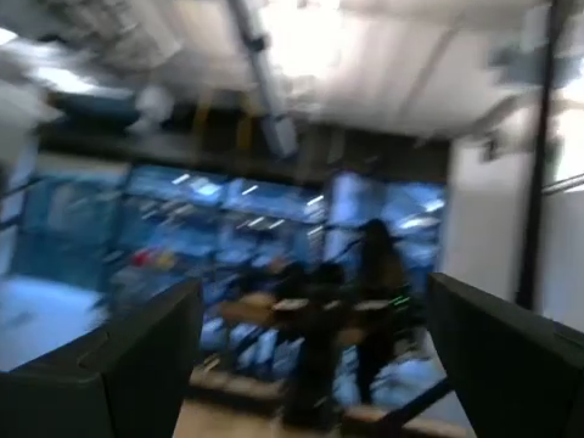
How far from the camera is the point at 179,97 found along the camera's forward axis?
473.4cm

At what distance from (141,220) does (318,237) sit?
6.808 feet

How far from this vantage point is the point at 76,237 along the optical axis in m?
4.497

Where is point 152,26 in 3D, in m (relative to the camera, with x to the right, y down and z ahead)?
(-1.256, -1.733, 3.487)

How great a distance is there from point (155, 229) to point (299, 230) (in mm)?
1690

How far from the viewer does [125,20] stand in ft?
11.224

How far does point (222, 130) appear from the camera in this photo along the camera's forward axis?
4833mm

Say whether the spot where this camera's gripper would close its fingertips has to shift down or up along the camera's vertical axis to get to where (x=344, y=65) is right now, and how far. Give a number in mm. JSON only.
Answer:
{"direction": "up", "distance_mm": 1403}

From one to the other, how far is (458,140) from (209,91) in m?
2.889

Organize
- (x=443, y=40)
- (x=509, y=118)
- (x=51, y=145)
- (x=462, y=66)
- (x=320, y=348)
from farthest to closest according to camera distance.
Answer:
(x=51, y=145), (x=509, y=118), (x=462, y=66), (x=443, y=40), (x=320, y=348)

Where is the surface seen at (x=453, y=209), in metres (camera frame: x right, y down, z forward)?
(1.751, -0.098, 4.364)

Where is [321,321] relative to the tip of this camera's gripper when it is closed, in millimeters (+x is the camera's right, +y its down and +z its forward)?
(40, 141, 508)

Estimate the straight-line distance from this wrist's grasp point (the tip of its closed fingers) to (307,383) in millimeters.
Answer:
685

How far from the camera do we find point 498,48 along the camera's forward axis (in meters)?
2.799

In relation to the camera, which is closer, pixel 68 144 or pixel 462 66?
pixel 462 66

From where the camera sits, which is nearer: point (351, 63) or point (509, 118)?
point (351, 63)

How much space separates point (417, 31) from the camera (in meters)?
3.098

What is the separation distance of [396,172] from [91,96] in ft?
12.585

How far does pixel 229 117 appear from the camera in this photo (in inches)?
192.13

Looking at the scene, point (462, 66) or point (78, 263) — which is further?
point (78, 263)

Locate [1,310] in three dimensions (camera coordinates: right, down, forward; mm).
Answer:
(-3181, 1007, 4131)

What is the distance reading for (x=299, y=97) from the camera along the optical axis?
4173 mm

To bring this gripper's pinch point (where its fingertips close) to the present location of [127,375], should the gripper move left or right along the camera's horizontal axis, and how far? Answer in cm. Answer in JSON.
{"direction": "left", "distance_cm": 3.3}

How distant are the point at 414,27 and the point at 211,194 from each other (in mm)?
2734

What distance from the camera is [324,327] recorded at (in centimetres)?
63.0

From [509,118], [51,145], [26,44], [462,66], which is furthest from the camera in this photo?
[51,145]

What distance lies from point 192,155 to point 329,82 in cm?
189.9
